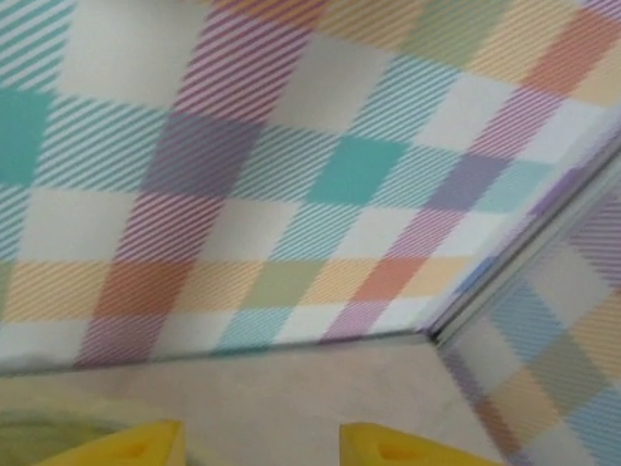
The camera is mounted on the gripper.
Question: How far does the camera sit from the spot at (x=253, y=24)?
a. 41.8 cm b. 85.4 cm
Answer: a

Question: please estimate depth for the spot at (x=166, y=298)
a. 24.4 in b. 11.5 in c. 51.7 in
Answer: a

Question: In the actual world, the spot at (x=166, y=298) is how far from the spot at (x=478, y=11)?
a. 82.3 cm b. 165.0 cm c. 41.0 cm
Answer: c

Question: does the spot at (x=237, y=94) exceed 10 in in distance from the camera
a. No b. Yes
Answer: b

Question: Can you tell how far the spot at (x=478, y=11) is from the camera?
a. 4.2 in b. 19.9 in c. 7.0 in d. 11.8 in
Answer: b

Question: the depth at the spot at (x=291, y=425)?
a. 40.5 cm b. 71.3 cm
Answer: b

